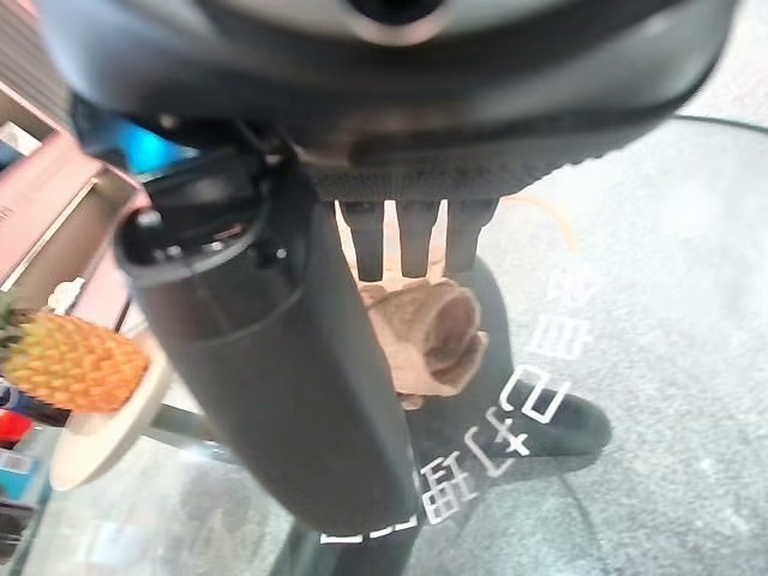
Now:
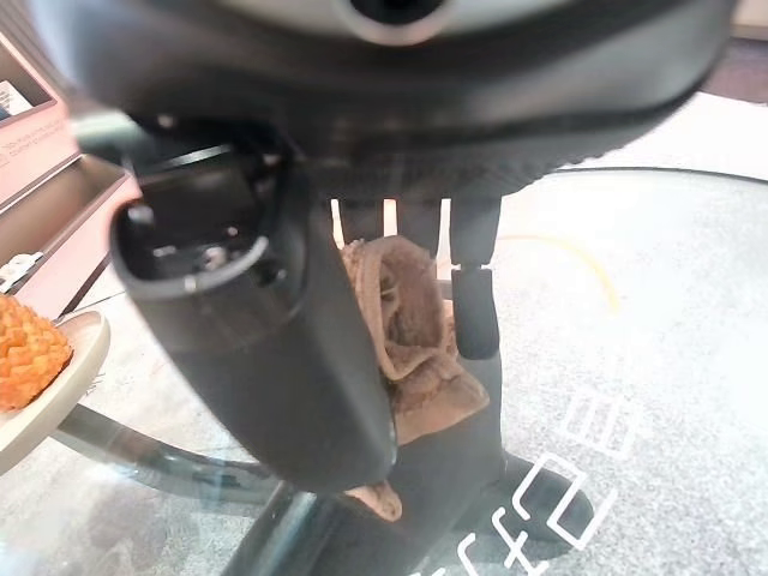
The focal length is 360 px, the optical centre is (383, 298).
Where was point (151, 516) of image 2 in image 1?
[233, 488]
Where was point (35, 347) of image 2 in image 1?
[120, 358]
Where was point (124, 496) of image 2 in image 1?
[208, 475]
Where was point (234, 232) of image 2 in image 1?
on the gripper
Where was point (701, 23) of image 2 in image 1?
on the gripper
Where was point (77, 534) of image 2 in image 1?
[173, 513]
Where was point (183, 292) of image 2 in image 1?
moved
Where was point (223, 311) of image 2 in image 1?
on the gripper
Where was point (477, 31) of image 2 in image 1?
on the gripper
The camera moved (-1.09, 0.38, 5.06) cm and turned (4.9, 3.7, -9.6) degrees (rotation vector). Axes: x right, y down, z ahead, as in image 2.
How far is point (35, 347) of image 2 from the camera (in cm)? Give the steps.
Same point in image 1: (120, 358)
Lens distortion: small
Without the rotation = (120, 358) rotated by (-4.9, -3.7, 9.6) degrees = (69, 344)
Shift in x = 69 - 35 = 34 px
Pixels from centre = 69 - 383 = -314 px
Depth = (focal length × move right - pixels from centre × move ahead) / shift = (360 × (-1.09) - (-314) × 5.06) / 34 = (-392.4 - (-1588.84)) / 34 = 1196.44 / 34 = 35.2 cm
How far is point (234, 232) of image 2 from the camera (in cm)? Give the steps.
Same point in image 1: it moves with the camera, so can't triangulate
Estimated depth ≈ 5.9 cm
